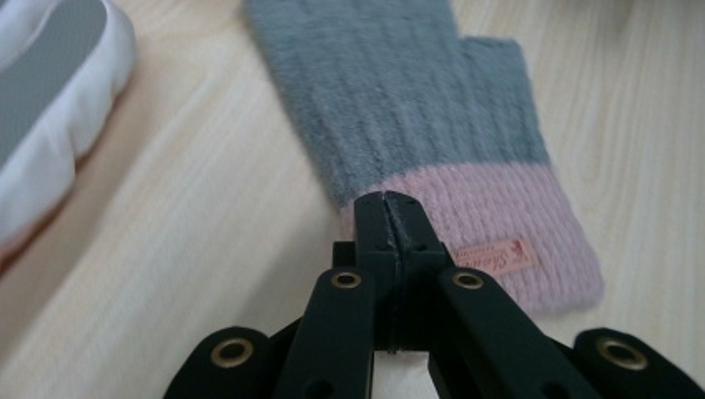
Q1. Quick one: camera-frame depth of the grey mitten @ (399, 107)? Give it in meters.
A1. 0.137 m

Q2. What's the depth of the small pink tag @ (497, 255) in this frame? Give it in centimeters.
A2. 10.9 cm

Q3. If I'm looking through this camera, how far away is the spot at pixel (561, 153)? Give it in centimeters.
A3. 15.7 cm

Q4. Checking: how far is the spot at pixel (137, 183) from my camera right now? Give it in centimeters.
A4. 11.9 cm

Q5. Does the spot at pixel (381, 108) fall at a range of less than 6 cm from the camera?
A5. nope

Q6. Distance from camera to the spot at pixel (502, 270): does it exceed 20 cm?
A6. nope

